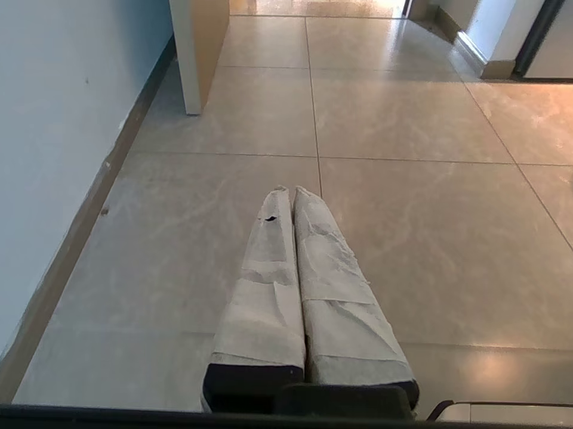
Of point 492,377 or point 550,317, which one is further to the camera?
point 550,317

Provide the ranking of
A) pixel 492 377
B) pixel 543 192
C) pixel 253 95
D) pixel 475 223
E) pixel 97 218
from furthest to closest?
pixel 253 95 > pixel 543 192 > pixel 475 223 > pixel 97 218 > pixel 492 377

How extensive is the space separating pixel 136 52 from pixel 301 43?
86.7 cm

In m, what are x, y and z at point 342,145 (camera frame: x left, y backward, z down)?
(-0.182, -1.314, -0.230)

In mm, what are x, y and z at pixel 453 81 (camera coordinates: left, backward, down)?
(-688, -1676, -553)

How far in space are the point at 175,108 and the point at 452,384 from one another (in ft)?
4.03

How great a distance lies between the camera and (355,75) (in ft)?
5.50

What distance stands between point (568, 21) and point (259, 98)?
1.17m

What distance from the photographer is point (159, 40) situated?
1.58 m

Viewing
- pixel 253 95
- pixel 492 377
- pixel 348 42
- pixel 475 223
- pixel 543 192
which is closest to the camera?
pixel 492 377

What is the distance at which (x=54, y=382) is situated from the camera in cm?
70.6

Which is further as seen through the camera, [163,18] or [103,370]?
[163,18]

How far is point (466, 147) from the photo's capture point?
1.34 m

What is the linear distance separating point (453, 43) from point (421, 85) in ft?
1.66

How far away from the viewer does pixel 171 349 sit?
773 mm

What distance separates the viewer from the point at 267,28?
2.02m

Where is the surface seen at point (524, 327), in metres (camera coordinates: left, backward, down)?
(-0.510, -0.874, 0.245)

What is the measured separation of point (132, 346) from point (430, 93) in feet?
4.67

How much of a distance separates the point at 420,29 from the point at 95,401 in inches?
85.52

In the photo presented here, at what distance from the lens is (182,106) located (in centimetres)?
143.8

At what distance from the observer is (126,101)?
1240 millimetres

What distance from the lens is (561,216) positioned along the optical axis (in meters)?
1.13
